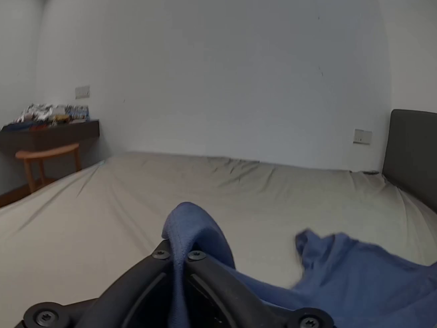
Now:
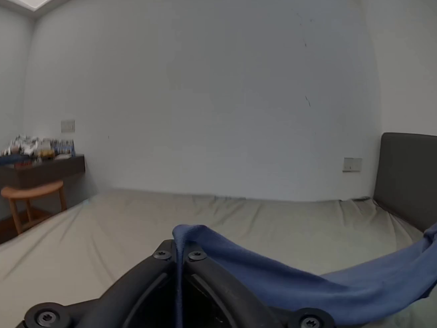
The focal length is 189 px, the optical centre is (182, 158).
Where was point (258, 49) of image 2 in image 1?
[274, 18]
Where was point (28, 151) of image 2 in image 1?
[42, 117]
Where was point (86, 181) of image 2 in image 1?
[101, 144]
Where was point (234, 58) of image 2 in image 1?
[250, 26]
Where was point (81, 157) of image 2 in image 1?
[96, 122]
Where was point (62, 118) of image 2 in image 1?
[76, 84]
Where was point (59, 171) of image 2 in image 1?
[74, 135]
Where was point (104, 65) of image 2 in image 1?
[120, 31]
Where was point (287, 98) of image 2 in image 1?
[301, 67]
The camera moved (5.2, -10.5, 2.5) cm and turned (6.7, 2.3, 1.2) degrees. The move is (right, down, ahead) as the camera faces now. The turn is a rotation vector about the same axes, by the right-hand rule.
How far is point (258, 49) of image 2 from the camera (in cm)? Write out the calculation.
Same point in image 1: (274, 18)
Lens distortion: too large to triangulate
Depth ≈ 101.9 cm
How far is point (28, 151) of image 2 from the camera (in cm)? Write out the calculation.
Same point in image 1: (42, 117)
Lens distortion: too large to triangulate
Depth ≈ 118.1 cm
